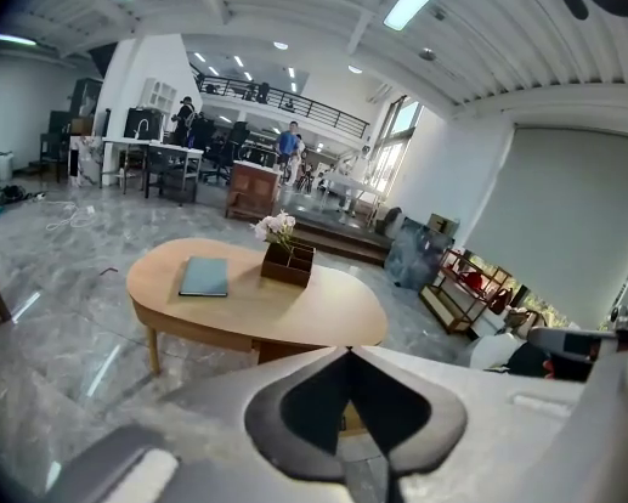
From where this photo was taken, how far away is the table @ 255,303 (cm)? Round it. 59 centimetres
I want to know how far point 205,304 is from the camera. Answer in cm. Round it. 51 centimetres
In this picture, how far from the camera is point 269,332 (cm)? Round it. 49 centimetres
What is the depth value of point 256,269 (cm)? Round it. 76 centimetres
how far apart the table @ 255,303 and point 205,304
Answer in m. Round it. 0.15 metres
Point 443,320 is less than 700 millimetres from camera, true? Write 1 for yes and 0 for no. 0
